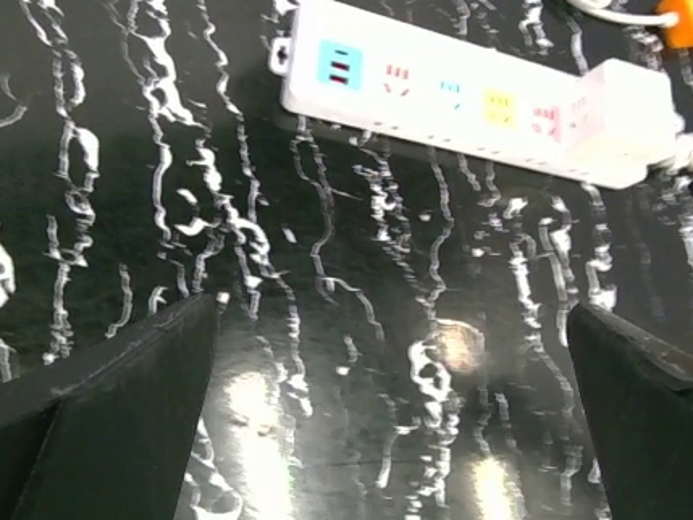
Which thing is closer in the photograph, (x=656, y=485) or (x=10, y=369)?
(x=656, y=485)

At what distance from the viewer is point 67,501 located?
0.09m

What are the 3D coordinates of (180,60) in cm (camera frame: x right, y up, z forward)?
(-10.9, 13.2, 42.0)

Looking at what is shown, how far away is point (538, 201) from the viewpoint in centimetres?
49.5

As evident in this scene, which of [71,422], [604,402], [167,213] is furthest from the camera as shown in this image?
[167,213]

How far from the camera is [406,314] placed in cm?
44.0

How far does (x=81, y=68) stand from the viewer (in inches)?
15.72

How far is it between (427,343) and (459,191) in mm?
118

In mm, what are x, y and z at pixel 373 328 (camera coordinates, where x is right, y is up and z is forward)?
(19, -46, 430)

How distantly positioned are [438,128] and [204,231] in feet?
0.58

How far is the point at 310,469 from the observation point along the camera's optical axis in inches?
15.76

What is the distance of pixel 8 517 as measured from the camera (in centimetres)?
7.4

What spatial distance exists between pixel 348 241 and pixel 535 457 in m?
0.21

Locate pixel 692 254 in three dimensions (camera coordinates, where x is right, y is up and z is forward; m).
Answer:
(0.310, 0.005, 0.539)

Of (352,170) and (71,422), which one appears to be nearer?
(71,422)

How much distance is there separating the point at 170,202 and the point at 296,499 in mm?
199

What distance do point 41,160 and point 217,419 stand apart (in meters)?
0.18

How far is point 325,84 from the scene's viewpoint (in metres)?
0.42

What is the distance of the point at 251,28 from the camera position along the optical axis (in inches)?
17.35

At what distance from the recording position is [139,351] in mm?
108

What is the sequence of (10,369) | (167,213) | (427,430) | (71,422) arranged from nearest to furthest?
(71,422) → (10,369) → (167,213) → (427,430)

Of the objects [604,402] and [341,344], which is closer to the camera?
[604,402]

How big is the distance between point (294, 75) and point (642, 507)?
0.36 meters
